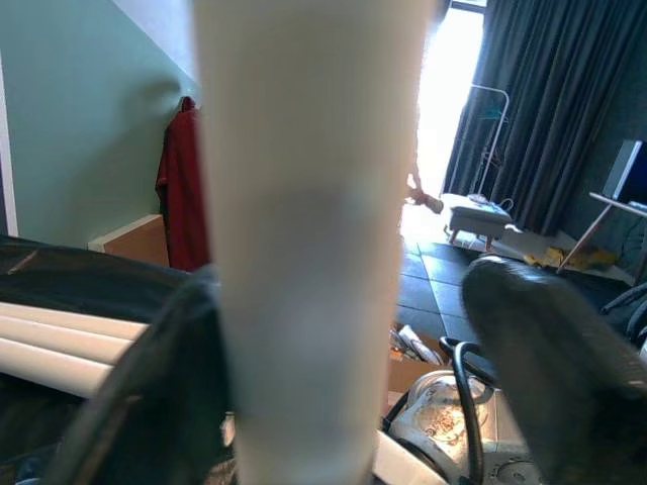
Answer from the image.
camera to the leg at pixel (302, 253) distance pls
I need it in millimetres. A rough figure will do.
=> 57 mm
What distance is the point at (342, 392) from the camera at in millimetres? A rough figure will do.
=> 69 mm
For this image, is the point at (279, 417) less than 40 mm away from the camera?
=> No
